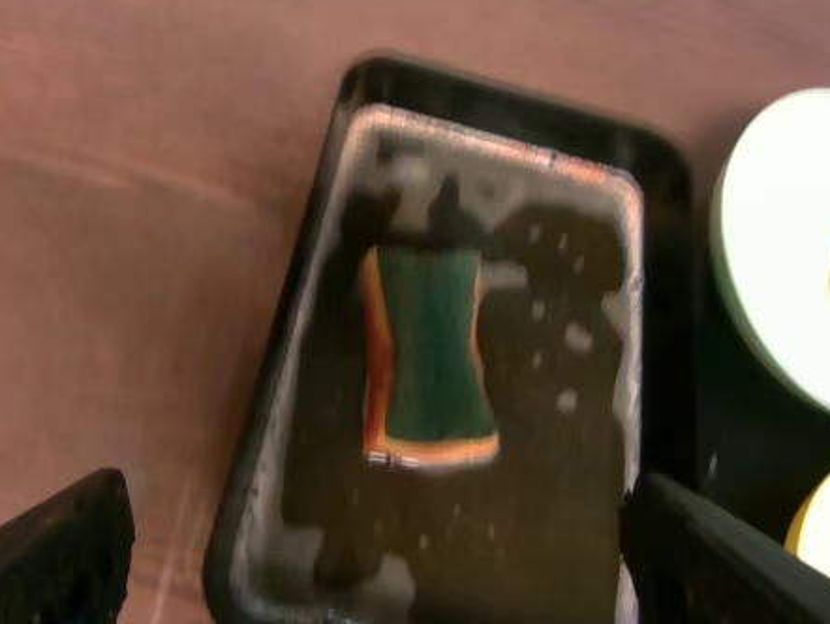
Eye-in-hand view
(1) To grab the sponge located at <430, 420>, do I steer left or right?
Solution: right
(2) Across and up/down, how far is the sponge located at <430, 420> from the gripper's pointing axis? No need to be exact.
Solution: right 1 in, down 4 in
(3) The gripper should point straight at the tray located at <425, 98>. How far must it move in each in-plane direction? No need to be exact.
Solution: right 1 in, up 1 in
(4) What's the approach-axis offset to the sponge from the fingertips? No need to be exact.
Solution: 5 in
